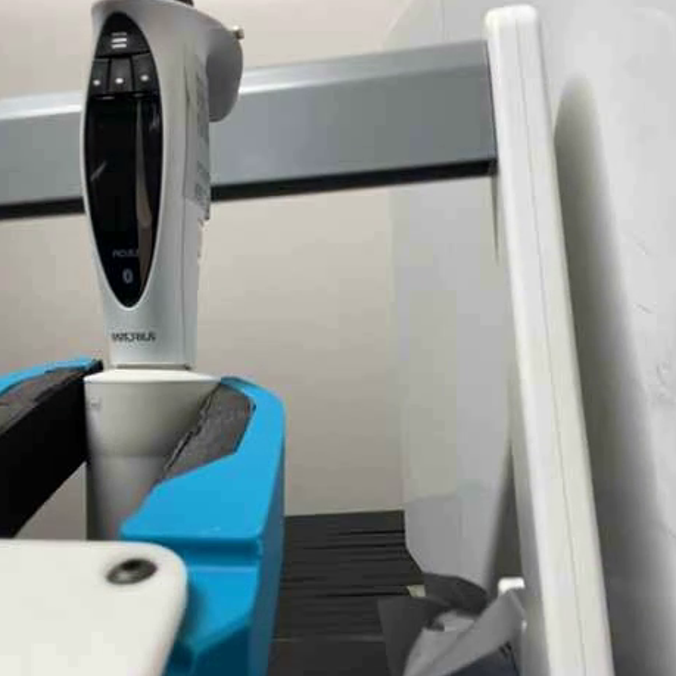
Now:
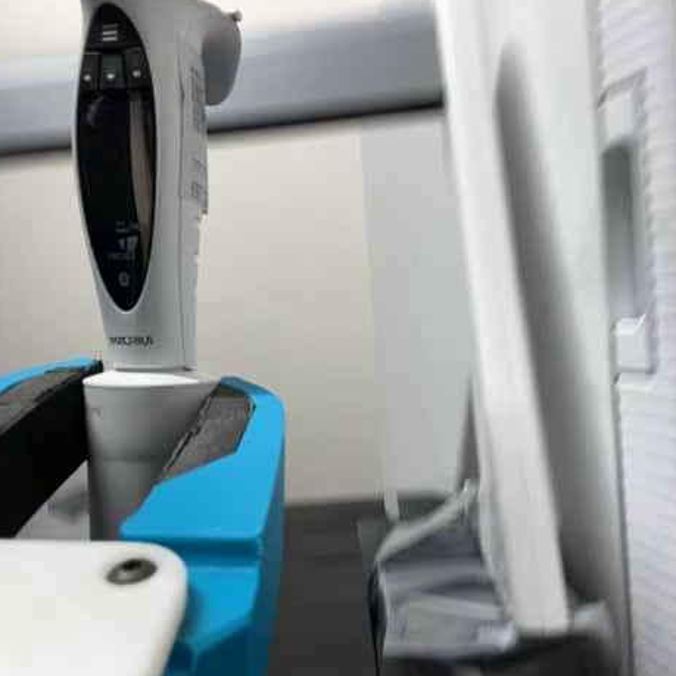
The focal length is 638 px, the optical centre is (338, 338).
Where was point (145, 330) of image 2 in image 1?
moved
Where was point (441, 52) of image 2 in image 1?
[494, 101]
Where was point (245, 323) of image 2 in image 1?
[265, 319]
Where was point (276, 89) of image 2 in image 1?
[293, 140]
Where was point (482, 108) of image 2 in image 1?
[543, 177]
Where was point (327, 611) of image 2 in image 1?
[340, 666]
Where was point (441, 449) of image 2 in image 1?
[470, 517]
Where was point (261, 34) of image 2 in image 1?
[278, 72]
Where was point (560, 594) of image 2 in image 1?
out of view
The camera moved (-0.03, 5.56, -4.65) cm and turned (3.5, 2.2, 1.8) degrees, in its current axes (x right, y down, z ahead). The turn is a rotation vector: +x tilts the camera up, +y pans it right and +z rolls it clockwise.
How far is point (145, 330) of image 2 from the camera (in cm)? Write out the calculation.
Match in image 1: it moved, so can't triangulate
Depth by eye ~ 12.5 cm
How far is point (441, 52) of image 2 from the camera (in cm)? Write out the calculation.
Match in image 1: (494, 101)
Lens distortion: small
Corrected for the turn = (494, 101) rotated by (-3.5, -2.2, -1.8) degrees = (459, 142)
Shift in y = 142 - 52 = 90 px
Pixels from centre = 142 - 338 = -196 px
Depth = (focal length * move down - pixels from centre * move ahead) / shift = (638 * 5.56 - (-196) * (-4.65)) / 90 = (3547.28 - 911.4) / 90 = 2635.88 / 90 = 29.3 cm
